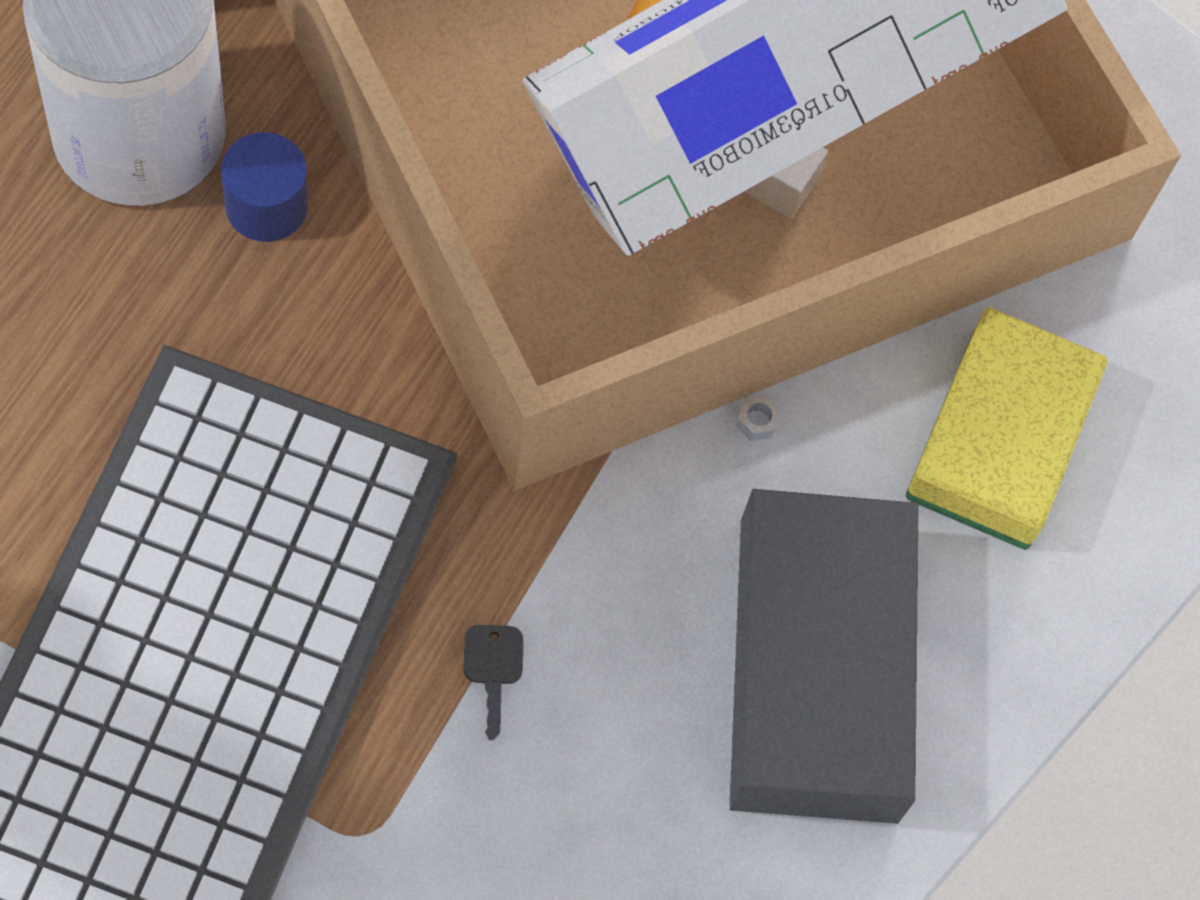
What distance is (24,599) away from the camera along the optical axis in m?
1.032

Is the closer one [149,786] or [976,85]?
[149,786]

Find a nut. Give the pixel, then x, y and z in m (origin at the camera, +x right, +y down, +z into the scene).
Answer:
(766, 409), at (0.070, -0.017, 1.086)

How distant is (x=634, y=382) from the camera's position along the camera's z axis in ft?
3.338

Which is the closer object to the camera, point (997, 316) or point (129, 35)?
point (129, 35)

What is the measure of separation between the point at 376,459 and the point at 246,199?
12.4 centimetres

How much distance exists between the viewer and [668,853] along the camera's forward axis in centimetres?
101.3

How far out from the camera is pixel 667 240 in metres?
1.115

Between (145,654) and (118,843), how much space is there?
76 mm

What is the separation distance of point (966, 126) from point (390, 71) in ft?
0.842

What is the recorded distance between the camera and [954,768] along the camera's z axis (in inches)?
40.81

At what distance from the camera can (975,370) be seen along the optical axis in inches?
42.37

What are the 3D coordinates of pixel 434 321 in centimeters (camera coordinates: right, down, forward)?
(-7.0, -5.4, 108.8)

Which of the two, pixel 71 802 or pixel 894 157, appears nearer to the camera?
pixel 71 802

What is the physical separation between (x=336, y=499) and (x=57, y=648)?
0.125 meters

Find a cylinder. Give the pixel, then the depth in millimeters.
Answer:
[265,186], 1077 millimeters

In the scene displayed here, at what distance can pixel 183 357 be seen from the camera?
3.487ft

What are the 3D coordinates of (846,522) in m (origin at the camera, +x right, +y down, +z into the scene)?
(0.099, 0.029, 1.035)

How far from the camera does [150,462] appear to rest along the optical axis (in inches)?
40.97
